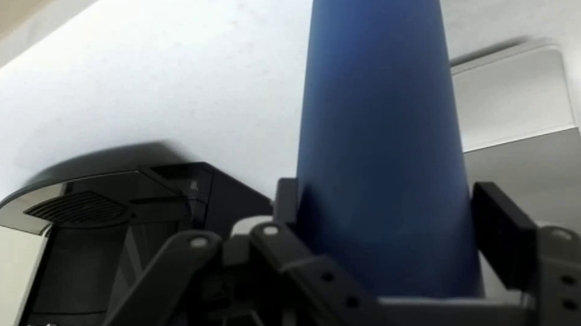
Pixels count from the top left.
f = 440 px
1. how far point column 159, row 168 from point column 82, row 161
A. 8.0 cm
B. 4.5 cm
A
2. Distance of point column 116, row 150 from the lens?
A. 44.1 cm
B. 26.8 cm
A
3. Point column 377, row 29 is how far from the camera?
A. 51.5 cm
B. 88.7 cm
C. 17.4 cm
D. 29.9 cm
C
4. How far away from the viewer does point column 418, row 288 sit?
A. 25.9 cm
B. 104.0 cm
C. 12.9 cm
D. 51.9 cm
C
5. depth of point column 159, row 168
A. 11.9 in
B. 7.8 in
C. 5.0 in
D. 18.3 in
D
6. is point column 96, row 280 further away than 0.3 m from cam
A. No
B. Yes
B
